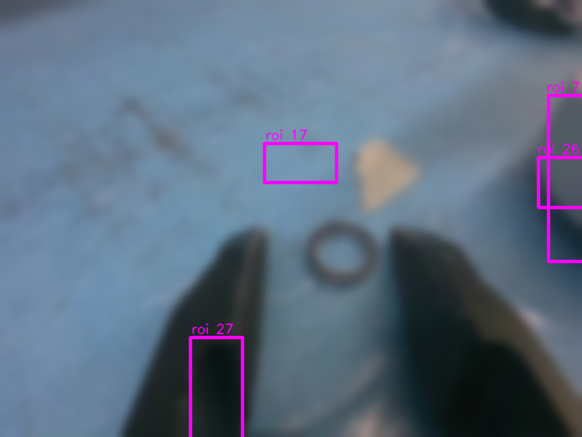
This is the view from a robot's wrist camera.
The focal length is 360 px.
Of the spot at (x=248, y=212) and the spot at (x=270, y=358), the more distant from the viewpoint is the spot at (x=248, y=212).
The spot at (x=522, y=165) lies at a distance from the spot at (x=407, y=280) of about 3 in.
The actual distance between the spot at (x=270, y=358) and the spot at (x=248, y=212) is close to 2 in.
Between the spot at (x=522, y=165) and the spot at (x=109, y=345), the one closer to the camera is the spot at (x=109, y=345).
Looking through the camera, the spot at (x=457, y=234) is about 4 in away.
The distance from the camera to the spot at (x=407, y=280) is 4 in.
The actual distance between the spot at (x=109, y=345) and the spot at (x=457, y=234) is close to 4 in.
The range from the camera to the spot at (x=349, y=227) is 4 in.
